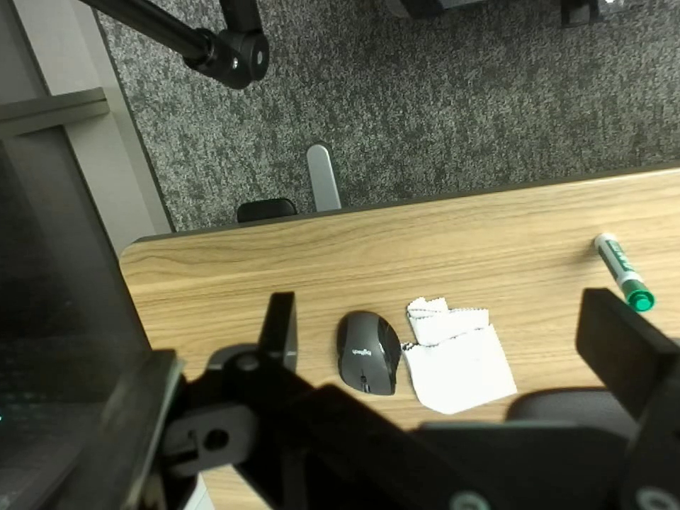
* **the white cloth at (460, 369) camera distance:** 56 centimetres.
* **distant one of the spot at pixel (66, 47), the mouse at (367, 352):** The spot at pixel (66, 47).
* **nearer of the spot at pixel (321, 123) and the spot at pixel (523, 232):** The spot at pixel (523, 232).
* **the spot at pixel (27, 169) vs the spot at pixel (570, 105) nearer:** The spot at pixel (570, 105).
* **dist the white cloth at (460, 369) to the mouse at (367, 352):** 10 centimetres.
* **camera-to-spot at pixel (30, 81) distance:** 140 centimetres.
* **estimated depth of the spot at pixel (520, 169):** 122 centimetres.
